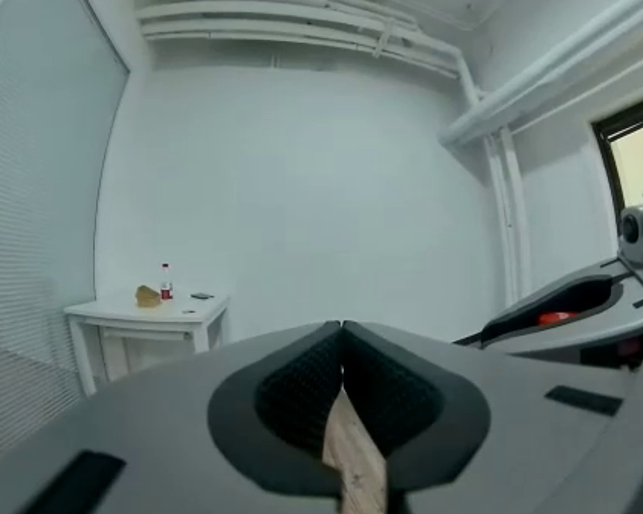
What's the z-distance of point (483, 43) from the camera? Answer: 1.28 m.
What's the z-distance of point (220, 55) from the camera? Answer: 1.45 m.
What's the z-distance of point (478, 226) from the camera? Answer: 1.92 m.
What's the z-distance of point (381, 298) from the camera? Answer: 1.75 m.
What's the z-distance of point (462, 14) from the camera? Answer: 1.23 m.
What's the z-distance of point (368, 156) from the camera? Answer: 1.70 m.
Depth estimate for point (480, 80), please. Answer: 1.47 m.
